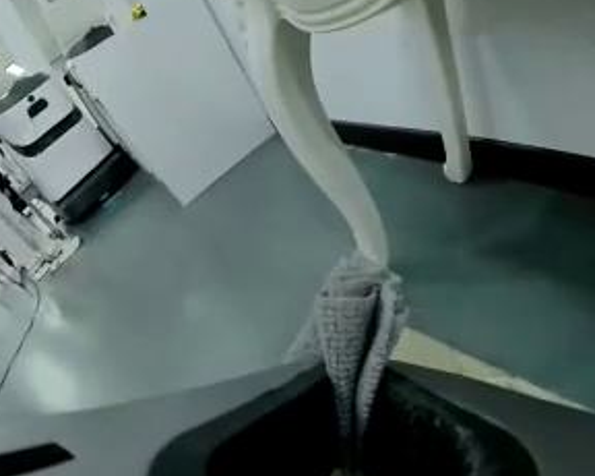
**Question:** What is the depth value of pixel (124, 259)?
a: 97.7 centimeters b: 143.2 centimeters c: 210.1 centimeters d: 308.1 centimeters
**Answer:** b

**Question:** Please tell me the depth of pixel (523, 282) as seen from the camera.
a: 50.1 centimeters b: 92.9 centimeters
**Answer:** a

**Question:** From this vantage point, how far off is pixel (540, 323)?
a: 44.4 centimeters b: 23.8 centimeters c: 83.0 centimeters d: 12.7 centimeters
**Answer:** a

**Question:** I need to know: is pixel (79, 261) nearer the camera than pixel (184, 176) is?
a: No b: Yes
**Answer:** a

**Question:** ok so pixel (387, 67) and pixel (290, 38), which one is further away from the camera in this shot
a: pixel (387, 67) b: pixel (290, 38)
**Answer:** a

**Question:** How far apart, point to point, are pixel (523, 282) and pixel (79, 261)?
a: 136.3 centimeters b: 210.7 centimeters
**Answer:** b

